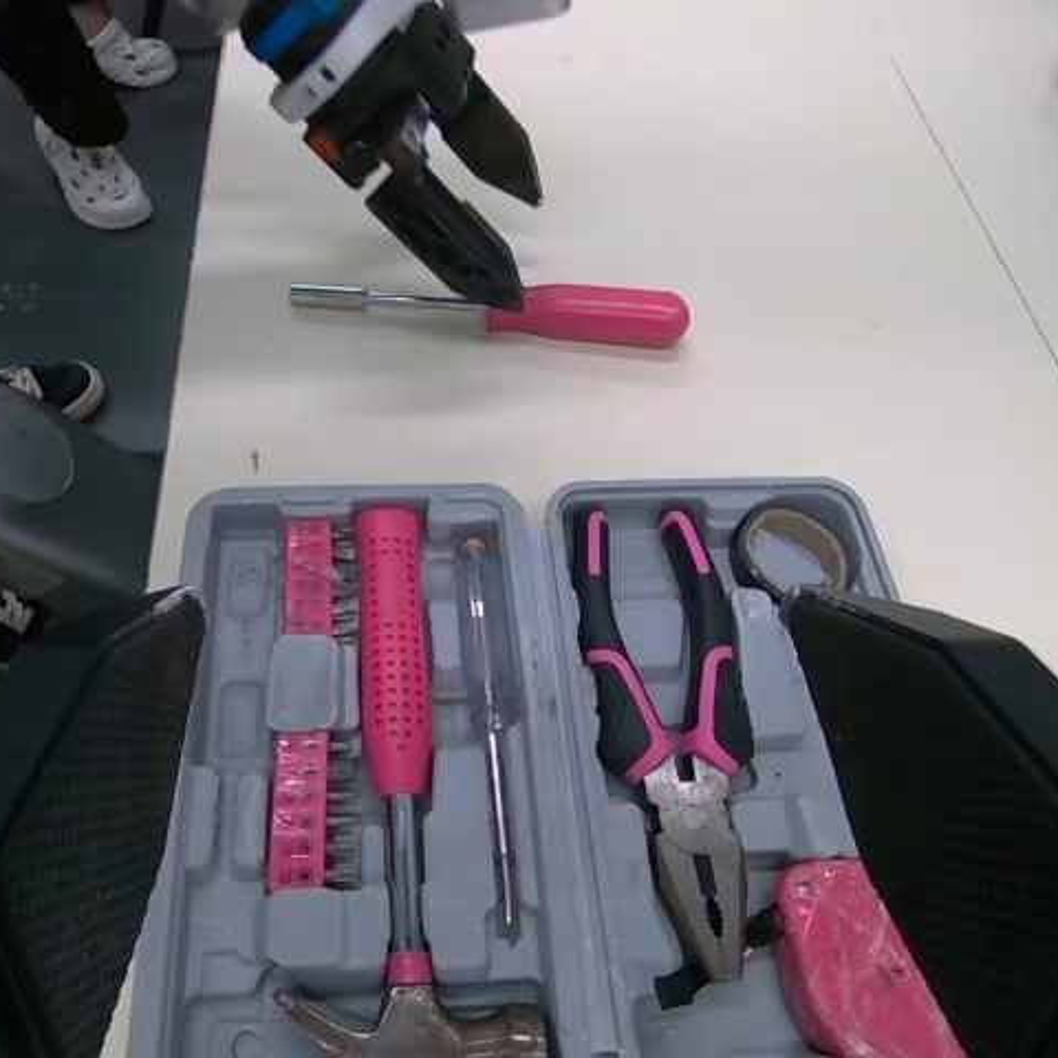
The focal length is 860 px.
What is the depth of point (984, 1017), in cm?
6.8
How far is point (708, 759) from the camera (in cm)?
26.8
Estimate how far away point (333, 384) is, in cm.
36.8
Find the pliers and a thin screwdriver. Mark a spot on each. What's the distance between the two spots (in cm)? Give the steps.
Pliers: at (684, 776), depth ~ 27.1 cm
Thin screwdriver: at (560, 309), depth ~ 36.9 cm
Difference across the image ~ 17.4 cm
Depth difference = 36.9 - 27.1 = 9.8 cm
Straight-line distance = sqrt(difference across the image**2 + depth difference**2) = sqrt(17.4**2 + 9.8**2) = 20.0 cm
